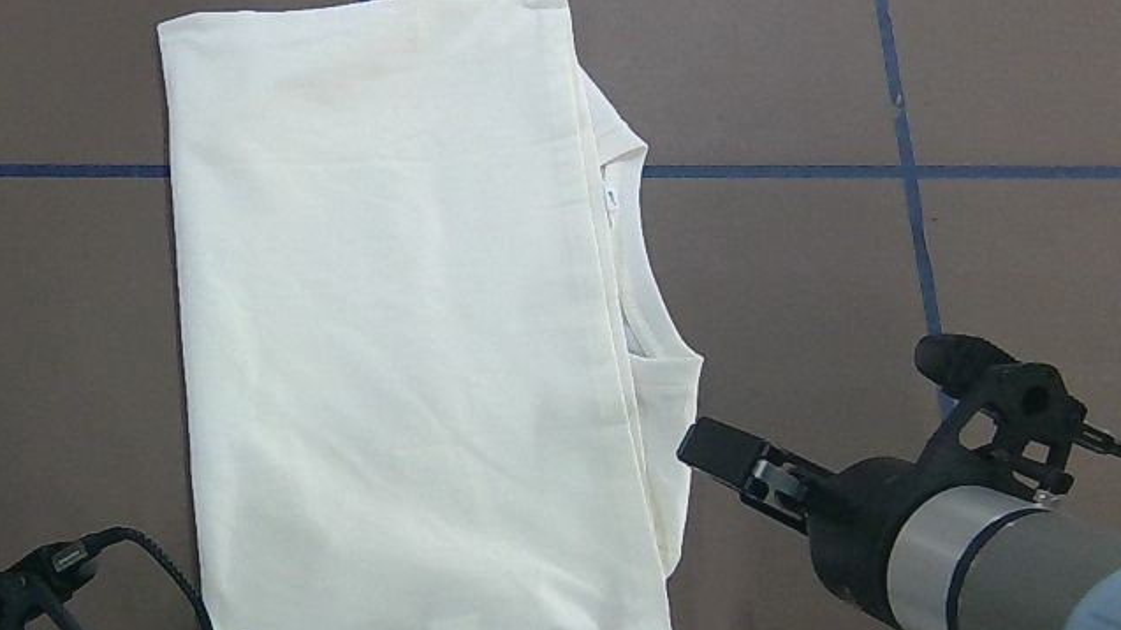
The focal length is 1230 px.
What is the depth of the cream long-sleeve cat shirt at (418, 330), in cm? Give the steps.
Edges: (184, 352), (652, 309)
True size ≈ 32.3 cm
Size in the image = sqrt((652 - 184)^2 + (352 - 309)^2) = 470 px
Depth = focal length * true size / size in the image = 1230 * 32.3 / 470 = 84.5 cm
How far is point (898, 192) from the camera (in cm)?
89.7
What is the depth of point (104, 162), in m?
0.897
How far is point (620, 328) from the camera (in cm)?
85.1
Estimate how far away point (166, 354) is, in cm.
84.8
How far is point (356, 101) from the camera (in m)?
0.908
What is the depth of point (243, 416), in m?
0.818
